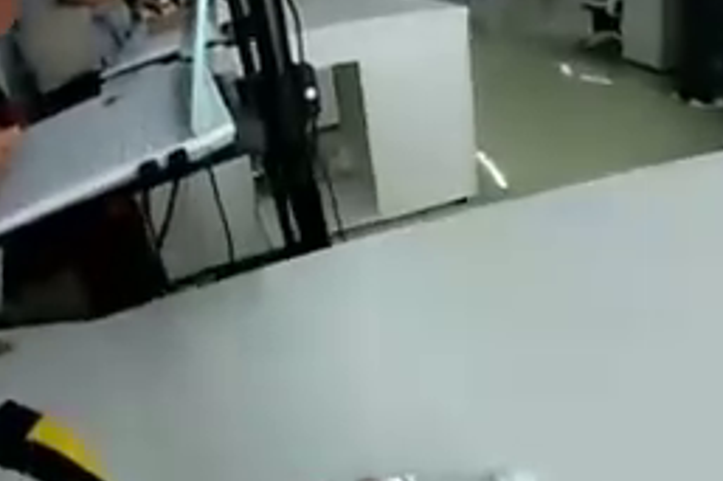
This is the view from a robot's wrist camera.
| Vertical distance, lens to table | 11.0in |
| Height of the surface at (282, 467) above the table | 0.0in |
